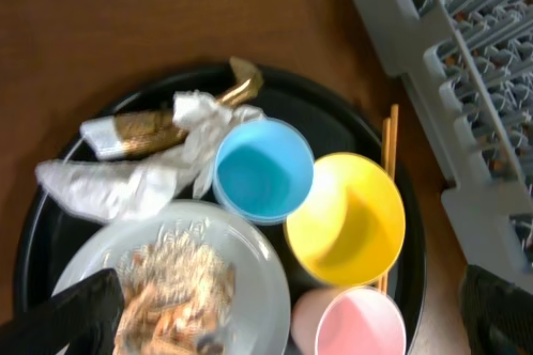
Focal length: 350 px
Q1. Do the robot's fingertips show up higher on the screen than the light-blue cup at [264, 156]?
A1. No.

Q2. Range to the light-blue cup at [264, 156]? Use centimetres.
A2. Its depth is about 30.4 centimetres.

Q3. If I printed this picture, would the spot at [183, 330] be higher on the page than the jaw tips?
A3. No.

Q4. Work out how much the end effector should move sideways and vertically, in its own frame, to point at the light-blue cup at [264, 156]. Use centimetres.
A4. Go 2.4 centimetres to the left and 5.6 centimetres down.

